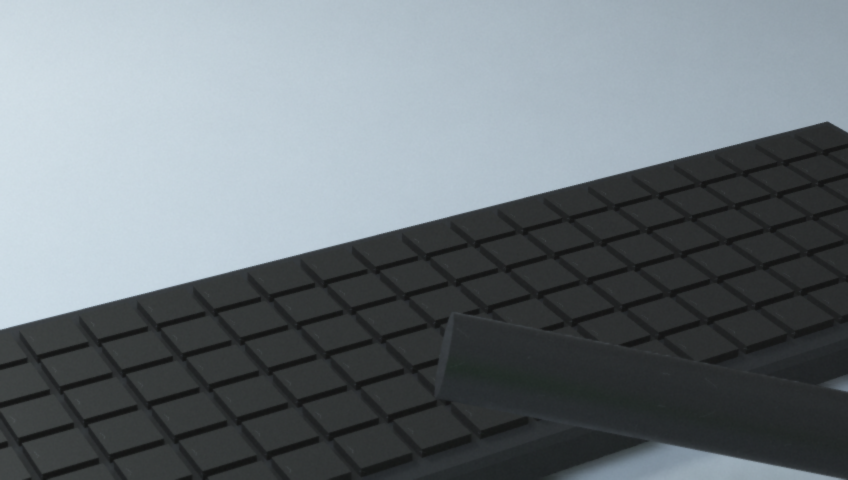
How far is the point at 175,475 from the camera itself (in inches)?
18.96

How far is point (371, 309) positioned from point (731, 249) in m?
0.13

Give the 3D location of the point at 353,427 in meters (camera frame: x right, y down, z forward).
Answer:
(-0.020, 0.052, 0.505)

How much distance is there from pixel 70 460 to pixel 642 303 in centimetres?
18.9

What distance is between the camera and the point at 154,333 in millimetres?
550

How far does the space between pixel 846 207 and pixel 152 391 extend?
25.9cm

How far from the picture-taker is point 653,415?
1.450 feet

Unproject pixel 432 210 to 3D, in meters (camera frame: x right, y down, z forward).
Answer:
(0.003, -0.011, 0.656)

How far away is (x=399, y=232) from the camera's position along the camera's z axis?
0.61 meters

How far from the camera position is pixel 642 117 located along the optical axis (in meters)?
0.73

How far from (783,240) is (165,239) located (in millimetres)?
213

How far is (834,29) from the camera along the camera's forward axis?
0.82 m

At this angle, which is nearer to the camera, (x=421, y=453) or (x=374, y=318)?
(x=421, y=453)

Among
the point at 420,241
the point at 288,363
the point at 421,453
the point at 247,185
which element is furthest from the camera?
the point at 247,185

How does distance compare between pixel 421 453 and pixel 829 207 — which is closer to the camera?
pixel 421 453

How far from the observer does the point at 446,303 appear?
1.852 feet

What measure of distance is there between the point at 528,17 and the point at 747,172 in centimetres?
20.0

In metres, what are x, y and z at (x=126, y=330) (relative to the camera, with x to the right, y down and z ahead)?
(-0.090, 0.027, 0.545)

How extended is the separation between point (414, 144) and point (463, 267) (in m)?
0.13

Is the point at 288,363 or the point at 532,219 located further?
the point at 532,219

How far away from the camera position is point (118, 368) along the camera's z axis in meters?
0.53

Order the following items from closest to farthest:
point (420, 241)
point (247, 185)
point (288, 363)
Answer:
point (288, 363), point (420, 241), point (247, 185)

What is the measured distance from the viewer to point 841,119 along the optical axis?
0.74 m
